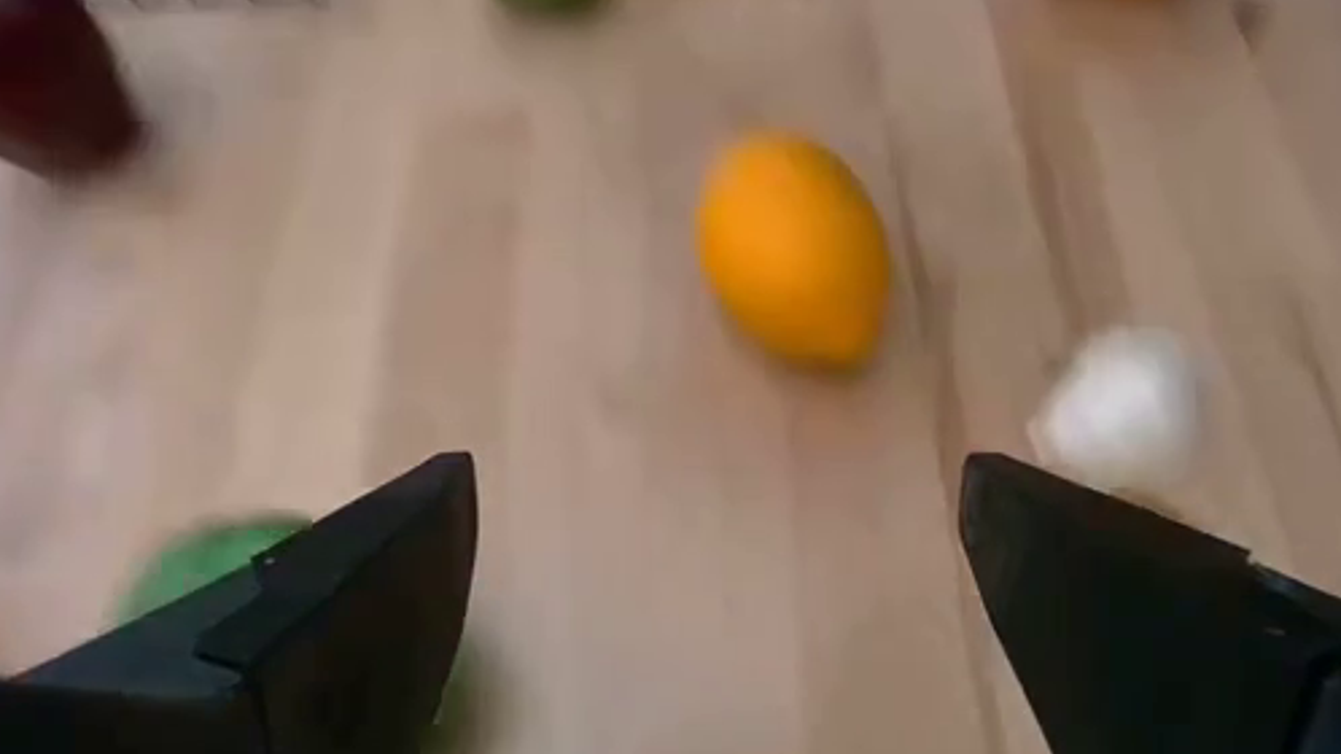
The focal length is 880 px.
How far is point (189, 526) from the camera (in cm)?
28.7
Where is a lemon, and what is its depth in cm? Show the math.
Pixel: (787, 222)
Opposite edges: (794, 138), (794, 359)
Apparent size = 359 - 138 = 221 px
Physical size ≈ 6.9 cm
Depth = focal length × physical size / apparent size = 880 × 6.9 / 221 = 27.5 cm
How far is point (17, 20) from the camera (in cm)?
31.0
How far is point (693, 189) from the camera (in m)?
0.33
